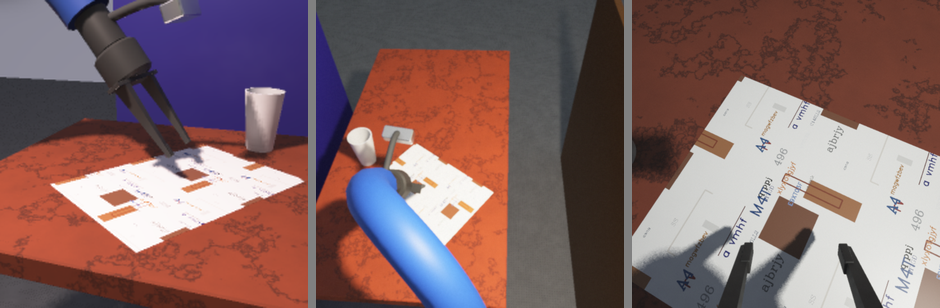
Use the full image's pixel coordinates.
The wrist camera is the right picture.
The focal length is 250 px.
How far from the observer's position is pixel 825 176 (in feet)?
0.729

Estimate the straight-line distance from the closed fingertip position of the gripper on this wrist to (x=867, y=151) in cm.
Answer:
11.6

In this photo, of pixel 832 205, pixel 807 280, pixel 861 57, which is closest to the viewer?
pixel 807 280

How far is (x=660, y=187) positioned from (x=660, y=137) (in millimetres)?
50

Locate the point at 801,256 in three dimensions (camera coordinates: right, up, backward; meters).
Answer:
(0.013, -0.083, -0.199)

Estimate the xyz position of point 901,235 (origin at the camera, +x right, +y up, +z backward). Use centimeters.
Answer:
(9.5, -6.7, -20.3)

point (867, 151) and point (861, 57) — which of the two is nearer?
point (867, 151)

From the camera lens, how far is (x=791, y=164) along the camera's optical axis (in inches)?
8.93

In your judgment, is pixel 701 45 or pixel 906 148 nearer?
pixel 906 148

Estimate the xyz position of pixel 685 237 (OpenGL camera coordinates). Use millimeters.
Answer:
(-84, -70, -206)

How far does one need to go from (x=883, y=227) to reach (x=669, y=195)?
18.6 cm

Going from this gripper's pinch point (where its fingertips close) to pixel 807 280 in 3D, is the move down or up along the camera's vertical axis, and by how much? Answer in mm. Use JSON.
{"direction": "down", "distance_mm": 35}

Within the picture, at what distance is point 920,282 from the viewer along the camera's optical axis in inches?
7.50

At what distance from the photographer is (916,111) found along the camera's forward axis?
0.800 feet

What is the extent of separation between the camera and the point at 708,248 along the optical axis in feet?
0.664

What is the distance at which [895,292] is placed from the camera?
0.618 ft

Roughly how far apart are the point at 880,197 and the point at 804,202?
6.6 cm

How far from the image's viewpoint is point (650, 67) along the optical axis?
0.885ft

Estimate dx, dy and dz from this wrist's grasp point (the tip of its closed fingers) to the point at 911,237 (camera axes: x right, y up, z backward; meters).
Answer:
(0.096, -0.005, -0.037)

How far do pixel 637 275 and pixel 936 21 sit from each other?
1.295 feet

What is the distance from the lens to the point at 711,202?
216 millimetres

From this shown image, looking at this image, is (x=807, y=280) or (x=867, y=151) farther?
(x=867, y=151)

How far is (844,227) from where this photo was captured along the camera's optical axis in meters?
0.206

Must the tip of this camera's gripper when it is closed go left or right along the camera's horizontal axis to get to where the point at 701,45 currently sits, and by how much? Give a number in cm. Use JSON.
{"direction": "left", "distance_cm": 10.2}

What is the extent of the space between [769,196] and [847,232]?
0.073 meters

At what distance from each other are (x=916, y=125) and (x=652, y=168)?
254 mm

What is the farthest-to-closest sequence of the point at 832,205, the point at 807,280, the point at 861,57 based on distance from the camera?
the point at 861,57 > the point at 832,205 > the point at 807,280
